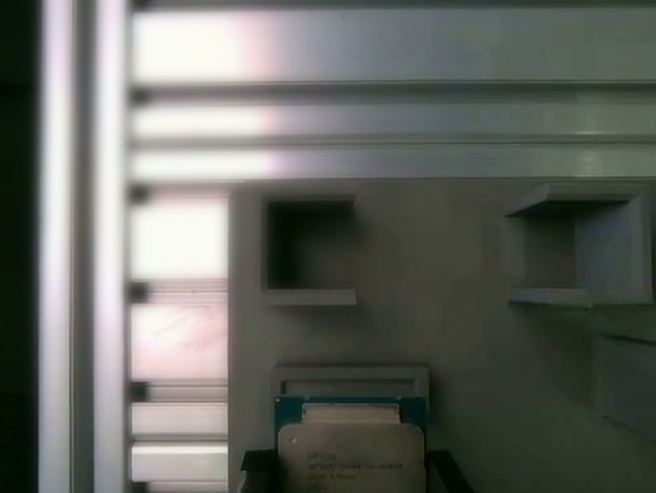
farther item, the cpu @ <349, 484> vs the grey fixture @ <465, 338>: the grey fixture
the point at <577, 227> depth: 202mm
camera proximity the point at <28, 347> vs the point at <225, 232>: the point at <225, 232>
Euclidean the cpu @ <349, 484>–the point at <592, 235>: 123mm
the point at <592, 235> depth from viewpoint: 191mm
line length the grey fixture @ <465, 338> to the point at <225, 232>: 103mm
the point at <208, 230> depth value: 211mm
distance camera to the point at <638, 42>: 217mm
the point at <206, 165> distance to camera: 213mm
